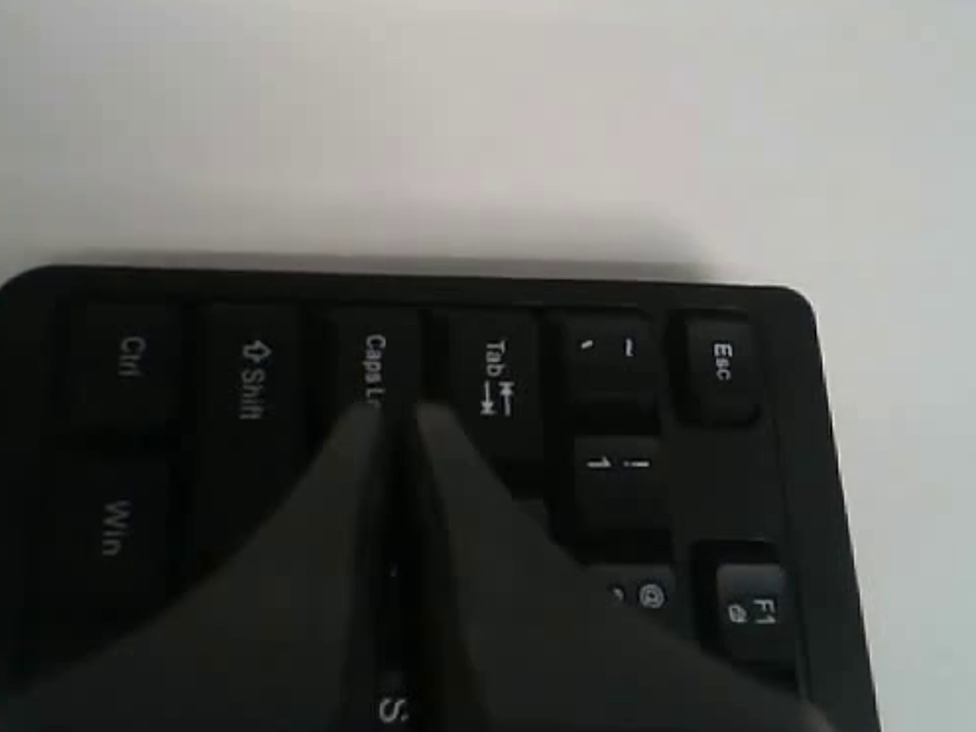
Which side of the fingers is the keyboard at [138, 412] on, and how far over in millimetres? No need to be exact.
Answer:
left: 38
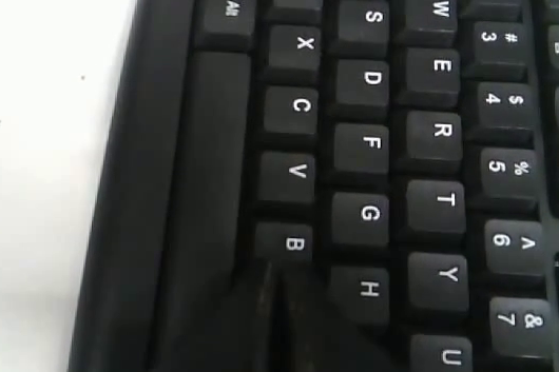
Which side of the fingers is the key at [226, 10] on, and how far over in millimetres? No need to be exact.
Answer:
left: 14
